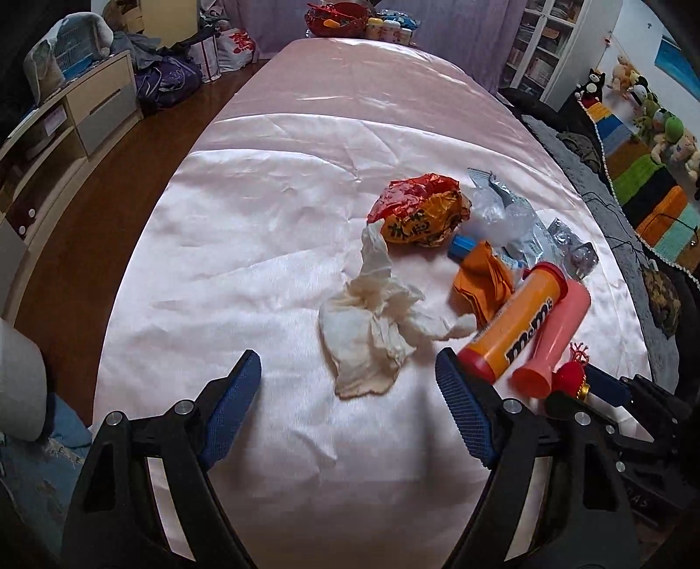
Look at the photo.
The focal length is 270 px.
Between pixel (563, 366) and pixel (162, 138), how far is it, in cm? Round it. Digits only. 143
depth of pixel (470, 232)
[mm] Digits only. 173
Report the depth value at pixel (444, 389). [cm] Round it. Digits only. 11
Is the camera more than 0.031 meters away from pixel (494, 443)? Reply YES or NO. YES
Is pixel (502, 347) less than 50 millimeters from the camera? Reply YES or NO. NO
